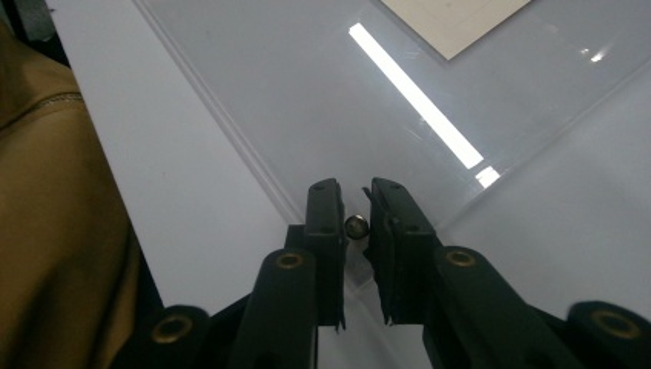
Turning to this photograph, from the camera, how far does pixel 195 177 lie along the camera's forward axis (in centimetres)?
13.6

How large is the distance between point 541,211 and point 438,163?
42 millimetres

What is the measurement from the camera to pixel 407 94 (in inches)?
5.52

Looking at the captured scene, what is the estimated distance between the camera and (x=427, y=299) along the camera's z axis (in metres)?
0.07

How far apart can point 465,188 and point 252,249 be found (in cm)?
7.9

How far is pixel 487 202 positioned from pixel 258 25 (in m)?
0.13

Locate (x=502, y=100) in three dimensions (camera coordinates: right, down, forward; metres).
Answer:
(0.073, -0.035, 0.135)

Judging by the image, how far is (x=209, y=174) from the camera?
5.36 inches

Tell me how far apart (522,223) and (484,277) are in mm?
70

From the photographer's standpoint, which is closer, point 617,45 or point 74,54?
point 617,45

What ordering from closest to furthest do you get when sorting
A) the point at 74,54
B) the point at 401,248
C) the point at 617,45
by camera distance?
the point at 401,248, the point at 617,45, the point at 74,54

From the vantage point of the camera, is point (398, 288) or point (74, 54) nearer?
point (398, 288)

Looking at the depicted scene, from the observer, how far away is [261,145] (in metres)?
0.14

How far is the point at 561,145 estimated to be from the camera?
0.412 feet

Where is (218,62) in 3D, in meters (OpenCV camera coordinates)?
(-0.051, -0.059, 0.160)

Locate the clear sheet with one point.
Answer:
[415,96]

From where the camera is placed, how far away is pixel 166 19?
0.563 ft

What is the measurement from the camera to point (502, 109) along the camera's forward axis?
0.13 m
